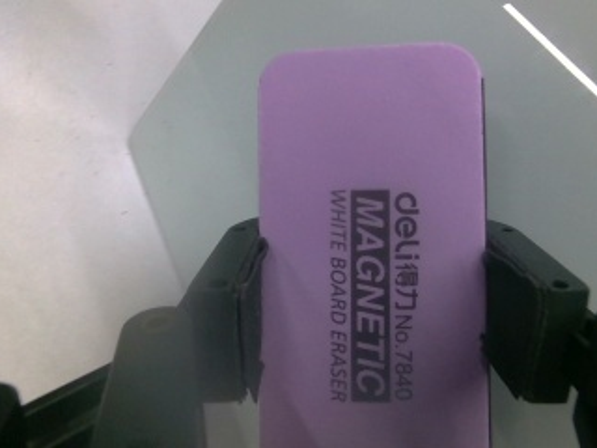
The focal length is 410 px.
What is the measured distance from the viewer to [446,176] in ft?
0.27

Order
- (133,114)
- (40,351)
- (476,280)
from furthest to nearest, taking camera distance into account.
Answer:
(133,114), (40,351), (476,280)

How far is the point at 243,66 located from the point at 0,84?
0.434ft

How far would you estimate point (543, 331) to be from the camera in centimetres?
6.5

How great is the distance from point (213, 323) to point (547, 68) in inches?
4.11

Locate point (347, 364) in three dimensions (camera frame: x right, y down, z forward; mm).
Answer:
(11, 30, 85)

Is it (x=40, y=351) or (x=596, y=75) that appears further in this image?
(x=40, y=351)

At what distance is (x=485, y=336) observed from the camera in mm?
80

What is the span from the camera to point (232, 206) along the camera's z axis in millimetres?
164

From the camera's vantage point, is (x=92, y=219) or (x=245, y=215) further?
(x=92, y=219)

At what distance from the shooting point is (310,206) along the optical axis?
3.45 inches

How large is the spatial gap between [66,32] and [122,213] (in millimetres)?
129

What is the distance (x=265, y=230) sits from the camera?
90 millimetres

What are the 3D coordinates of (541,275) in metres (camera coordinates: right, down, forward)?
(0.043, 0.009, 0.068)

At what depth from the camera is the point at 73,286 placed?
0.553ft

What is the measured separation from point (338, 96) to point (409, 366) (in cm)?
5.9

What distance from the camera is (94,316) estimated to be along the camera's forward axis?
0.17m

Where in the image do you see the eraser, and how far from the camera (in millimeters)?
(370, 252), 85 millimeters
